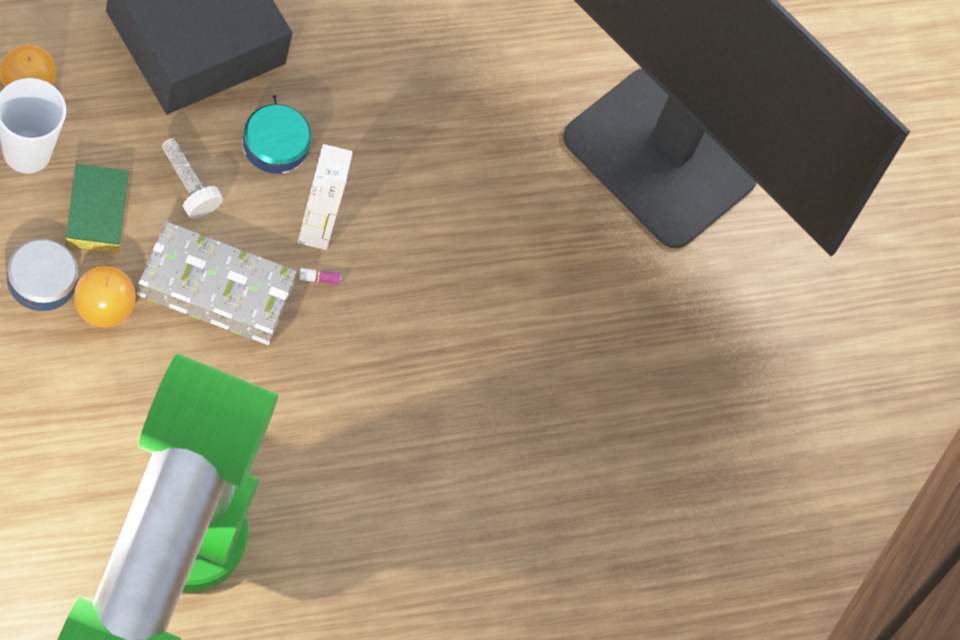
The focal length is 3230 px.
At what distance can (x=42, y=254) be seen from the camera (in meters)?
3.913

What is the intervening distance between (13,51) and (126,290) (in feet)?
1.159

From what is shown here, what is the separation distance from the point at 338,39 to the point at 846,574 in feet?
3.087

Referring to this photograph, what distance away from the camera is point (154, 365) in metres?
3.915

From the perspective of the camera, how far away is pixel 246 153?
4.041 meters

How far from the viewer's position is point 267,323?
3.921 metres

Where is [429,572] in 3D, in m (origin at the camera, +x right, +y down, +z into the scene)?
(-0.060, 0.302, 3.864)

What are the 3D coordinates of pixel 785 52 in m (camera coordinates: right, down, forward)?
(0.356, -0.312, 3.761)

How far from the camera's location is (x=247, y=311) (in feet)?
12.873

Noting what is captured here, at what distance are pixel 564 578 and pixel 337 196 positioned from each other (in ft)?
1.756

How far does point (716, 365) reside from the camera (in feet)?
13.259

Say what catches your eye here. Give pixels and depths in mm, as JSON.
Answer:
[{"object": "can", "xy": [42, 275], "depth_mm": 3901}]

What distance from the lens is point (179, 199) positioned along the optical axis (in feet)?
13.166

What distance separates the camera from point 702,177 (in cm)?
413.8

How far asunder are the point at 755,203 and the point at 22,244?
0.939 m
